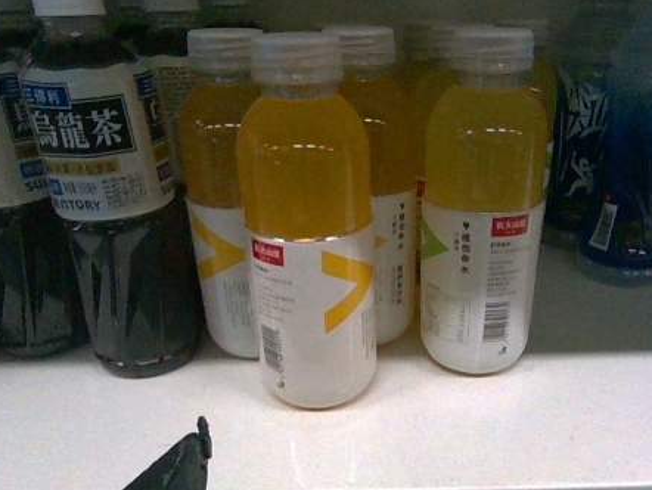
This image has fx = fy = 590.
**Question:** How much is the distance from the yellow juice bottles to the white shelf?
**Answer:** I'd say 18.6 cm.

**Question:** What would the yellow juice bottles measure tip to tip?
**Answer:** Best guess, 18.3 cm.

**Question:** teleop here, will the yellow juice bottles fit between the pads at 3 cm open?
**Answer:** no

